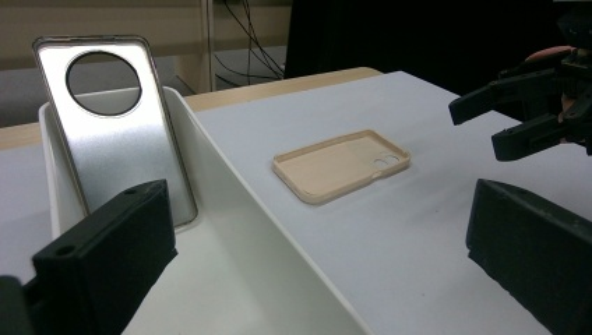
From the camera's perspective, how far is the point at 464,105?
0.973ft

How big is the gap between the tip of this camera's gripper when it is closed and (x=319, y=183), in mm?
226

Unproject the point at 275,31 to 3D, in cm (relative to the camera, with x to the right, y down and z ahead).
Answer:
(-11.9, -81.0, 179.1)

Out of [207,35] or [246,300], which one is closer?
[246,300]

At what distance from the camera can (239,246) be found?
215 millimetres

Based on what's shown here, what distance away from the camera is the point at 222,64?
7.263 ft

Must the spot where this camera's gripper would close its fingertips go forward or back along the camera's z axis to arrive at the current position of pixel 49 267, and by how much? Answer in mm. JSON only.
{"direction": "back", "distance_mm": 59}

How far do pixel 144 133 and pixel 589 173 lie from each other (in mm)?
559

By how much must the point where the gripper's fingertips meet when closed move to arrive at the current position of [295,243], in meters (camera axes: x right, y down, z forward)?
(-0.010, 0.029, 0.032)

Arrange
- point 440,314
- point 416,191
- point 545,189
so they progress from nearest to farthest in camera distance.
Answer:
point 440,314 < point 416,191 < point 545,189

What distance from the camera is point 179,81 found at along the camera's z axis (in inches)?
80.87

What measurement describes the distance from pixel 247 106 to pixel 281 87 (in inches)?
5.88

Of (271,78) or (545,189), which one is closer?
(545,189)

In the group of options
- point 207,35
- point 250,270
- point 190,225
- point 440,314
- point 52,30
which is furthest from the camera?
point 207,35

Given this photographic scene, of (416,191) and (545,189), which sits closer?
(416,191)

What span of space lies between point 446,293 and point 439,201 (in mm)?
121

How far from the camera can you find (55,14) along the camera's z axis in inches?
48.75

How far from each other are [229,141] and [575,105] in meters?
0.332

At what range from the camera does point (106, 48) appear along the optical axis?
0.245 m

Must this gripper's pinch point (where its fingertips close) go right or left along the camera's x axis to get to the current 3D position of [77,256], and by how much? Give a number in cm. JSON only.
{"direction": "left", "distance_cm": 5.0}

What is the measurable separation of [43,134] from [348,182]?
0.269m

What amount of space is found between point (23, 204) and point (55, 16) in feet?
4.576

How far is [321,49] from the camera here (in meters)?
1.531

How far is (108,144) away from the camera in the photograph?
0.240 meters

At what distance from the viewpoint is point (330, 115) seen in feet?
1.555

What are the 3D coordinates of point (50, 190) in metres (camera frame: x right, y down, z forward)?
(-0.123, 0.011, 0.151)

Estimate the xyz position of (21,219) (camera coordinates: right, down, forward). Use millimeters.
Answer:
(-231, 44, 253)
